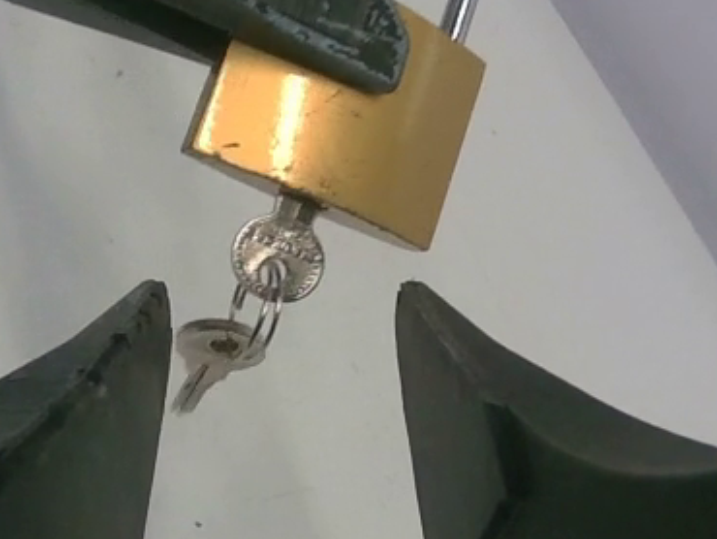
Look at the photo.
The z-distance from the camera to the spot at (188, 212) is 328 mm.
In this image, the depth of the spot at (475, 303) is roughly 415 mm.
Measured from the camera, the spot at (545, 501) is 67 mm away.
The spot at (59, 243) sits 285 mm from the camera.
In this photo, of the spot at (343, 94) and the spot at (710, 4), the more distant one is the spot at (710, 4).
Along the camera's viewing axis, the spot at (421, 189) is 157 mm out.
